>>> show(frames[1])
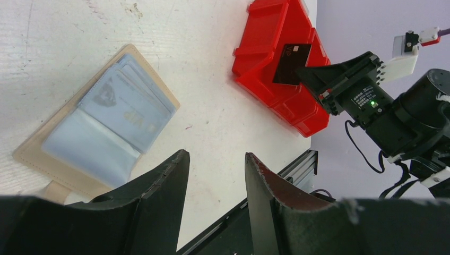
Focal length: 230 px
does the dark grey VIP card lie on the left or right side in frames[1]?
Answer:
right
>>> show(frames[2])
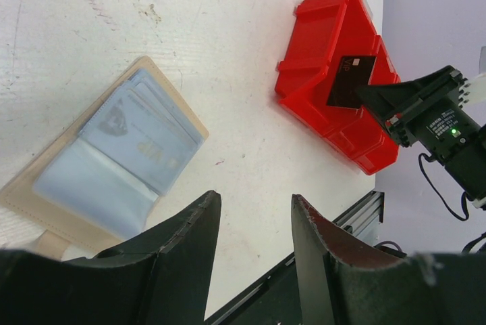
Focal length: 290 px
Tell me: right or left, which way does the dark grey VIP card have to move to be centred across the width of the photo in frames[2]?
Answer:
left
